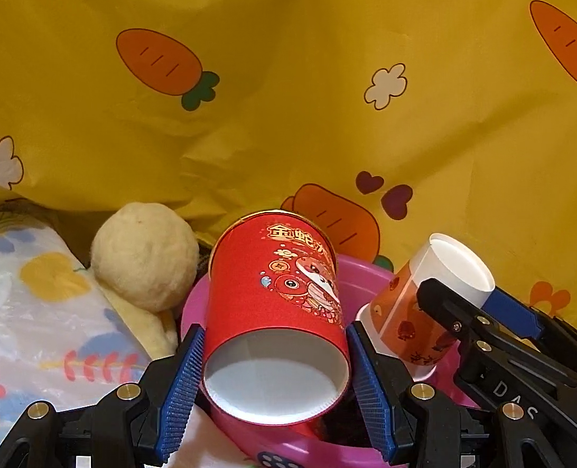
Order pixel (169, 184) and pixel (32, 88) by distance to the camera: which is closest?
pixel (32, 88)
How far away from the viewer does pixel (226, 438) sit? A rough figure will do.
191 millimetres
Work out how far pixel (272, 38) is from the camera's viewpoint. A rough figure will do.
430 millimetres
Pixel (269, 450) is how far from the camera? A rough figure will do.
166 millimetres
